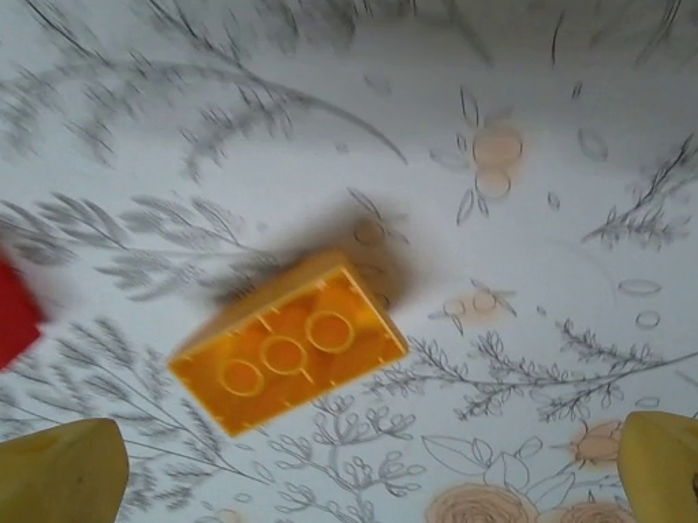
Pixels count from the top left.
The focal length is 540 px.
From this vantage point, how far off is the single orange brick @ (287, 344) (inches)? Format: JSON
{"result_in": 5.9}
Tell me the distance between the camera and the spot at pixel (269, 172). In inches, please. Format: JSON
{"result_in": 5.9}
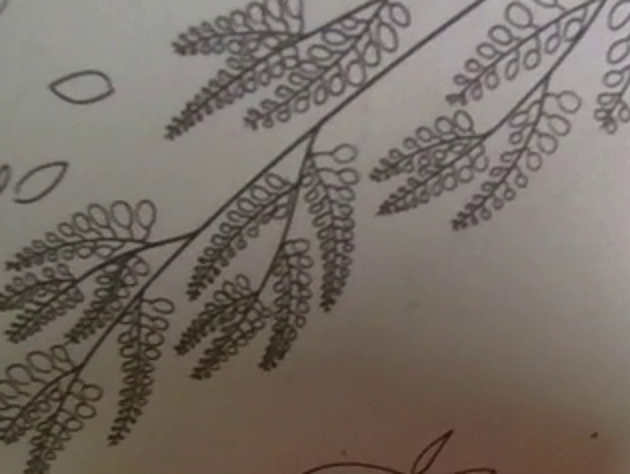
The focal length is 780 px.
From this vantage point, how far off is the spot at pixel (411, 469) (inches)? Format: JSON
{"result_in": 3.5}
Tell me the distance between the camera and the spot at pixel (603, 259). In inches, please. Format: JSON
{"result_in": 3.2}
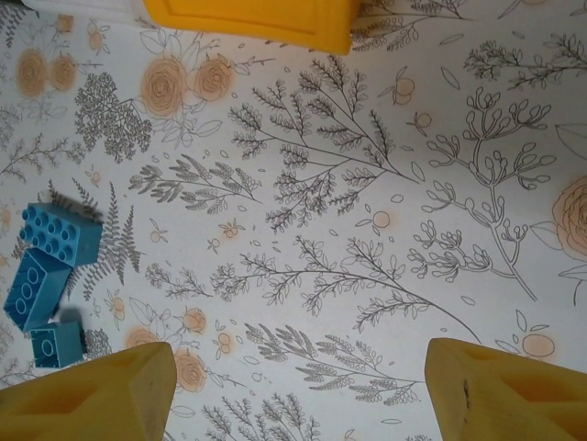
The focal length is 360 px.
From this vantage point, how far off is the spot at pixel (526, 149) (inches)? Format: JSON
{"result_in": 6.5}
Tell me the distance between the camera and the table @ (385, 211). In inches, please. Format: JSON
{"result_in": 7.5}
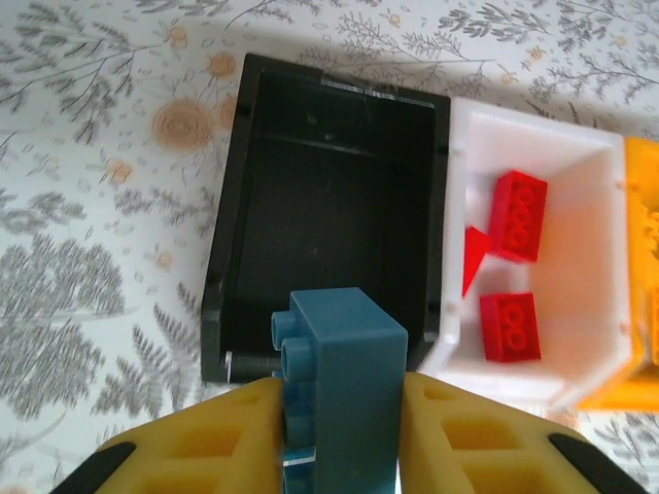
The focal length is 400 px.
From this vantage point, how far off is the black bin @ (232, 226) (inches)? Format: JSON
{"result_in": 7.8}
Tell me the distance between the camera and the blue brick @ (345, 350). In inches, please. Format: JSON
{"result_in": 3.1}
